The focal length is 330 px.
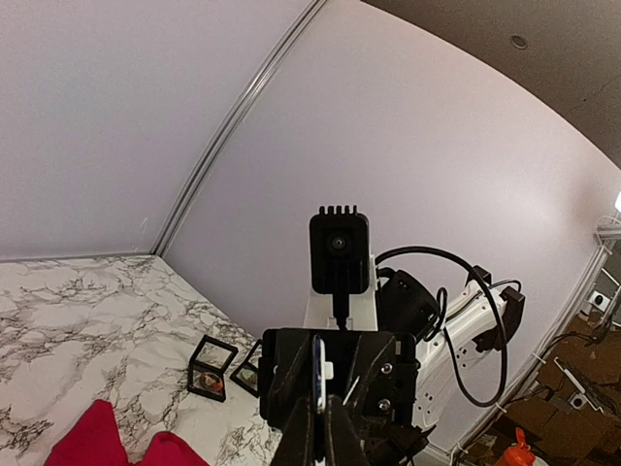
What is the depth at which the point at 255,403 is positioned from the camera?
0.557 m

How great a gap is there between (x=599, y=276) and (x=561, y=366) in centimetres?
26.3

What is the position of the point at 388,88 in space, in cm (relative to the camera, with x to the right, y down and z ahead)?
(18.4, -38.6, 76.8)

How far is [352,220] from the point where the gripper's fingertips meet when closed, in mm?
122

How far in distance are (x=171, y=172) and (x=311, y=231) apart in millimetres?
702

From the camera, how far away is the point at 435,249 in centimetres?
67.4

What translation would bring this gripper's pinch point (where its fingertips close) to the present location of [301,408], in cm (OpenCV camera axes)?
(-0.5, -0.7, -1.0)

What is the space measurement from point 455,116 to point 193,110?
2.114ft

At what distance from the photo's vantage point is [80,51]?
1.220ft

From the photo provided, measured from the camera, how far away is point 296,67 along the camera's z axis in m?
0.826

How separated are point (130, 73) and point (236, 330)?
0.621m

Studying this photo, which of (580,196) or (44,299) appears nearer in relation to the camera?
(44,299)

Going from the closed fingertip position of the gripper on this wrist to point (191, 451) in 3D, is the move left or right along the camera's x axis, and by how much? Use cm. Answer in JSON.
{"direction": "left", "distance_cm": 17.1}

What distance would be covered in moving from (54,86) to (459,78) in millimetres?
884

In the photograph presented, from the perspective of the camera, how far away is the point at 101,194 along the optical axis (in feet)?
1.961

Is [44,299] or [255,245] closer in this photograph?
[44,299]

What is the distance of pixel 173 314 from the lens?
0.660 metres

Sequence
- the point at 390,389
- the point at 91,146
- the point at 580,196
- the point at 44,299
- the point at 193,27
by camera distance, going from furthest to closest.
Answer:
the point at 580,196, the point at 193,27, the point at 91,146, the point at 44,299, the point at 390,389

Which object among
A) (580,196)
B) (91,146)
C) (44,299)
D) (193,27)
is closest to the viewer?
(44,299)

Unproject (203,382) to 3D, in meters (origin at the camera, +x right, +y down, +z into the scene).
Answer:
(-0.196, 0.248, 0.507)

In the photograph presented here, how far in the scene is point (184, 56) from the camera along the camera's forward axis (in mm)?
582

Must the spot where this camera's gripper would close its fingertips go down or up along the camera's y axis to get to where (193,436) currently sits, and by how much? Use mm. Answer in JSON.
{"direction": "down", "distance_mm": 234}

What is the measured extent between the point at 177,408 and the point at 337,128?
27.76 inches

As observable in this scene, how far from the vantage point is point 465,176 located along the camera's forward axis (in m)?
0.724

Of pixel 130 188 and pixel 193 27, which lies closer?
pixel 193 27

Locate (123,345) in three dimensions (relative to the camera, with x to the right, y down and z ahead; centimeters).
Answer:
(-32.8, 17.9, 47.2)

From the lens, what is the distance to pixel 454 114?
0.730 meters
